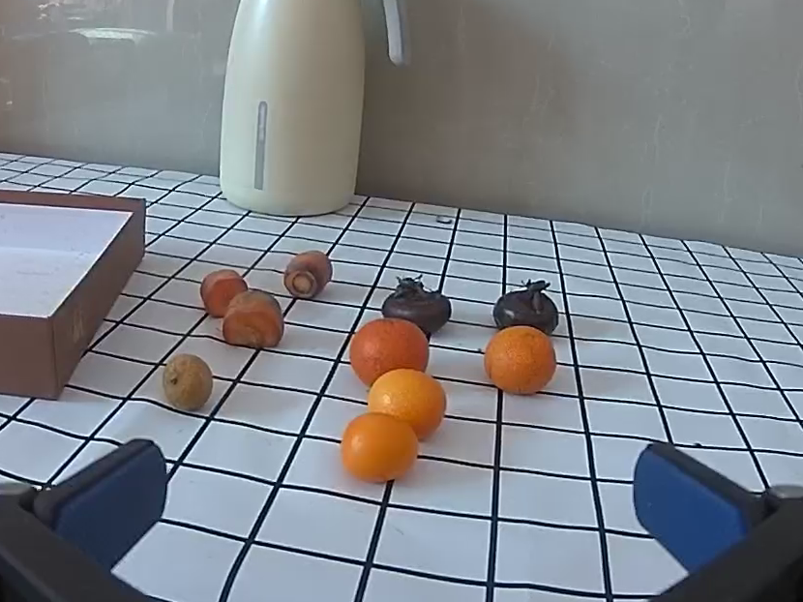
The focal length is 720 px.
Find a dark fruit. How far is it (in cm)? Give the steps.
Location: (525, 307)
Endpoints: (496, 301), (556, 308)
Apparent span = √((556 − 496)² + (308 − 301)²) = 60 px
Actual span ≈ 3.9 cm
Distance from the camera = focal length × actual span / apparent span = 720 × 3.9 / 60 = 46.8 cm
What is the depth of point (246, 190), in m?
0.652
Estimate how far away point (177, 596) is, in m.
0.232
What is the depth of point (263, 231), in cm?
61.3
